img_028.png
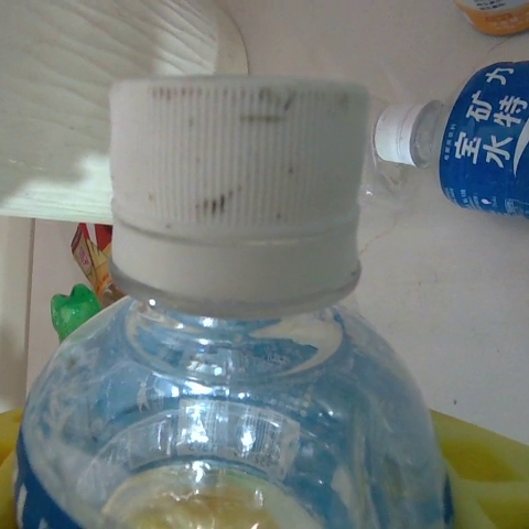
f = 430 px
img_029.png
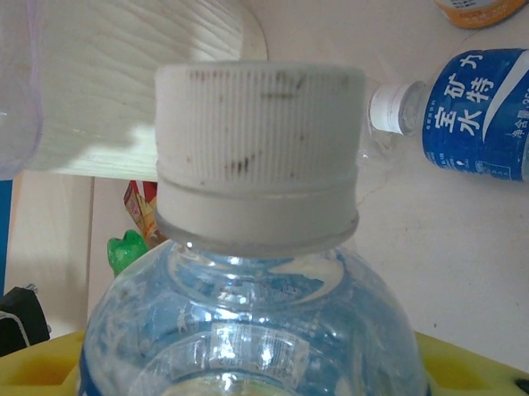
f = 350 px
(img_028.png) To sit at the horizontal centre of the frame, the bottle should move left.
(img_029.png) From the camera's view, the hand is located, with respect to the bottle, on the left.
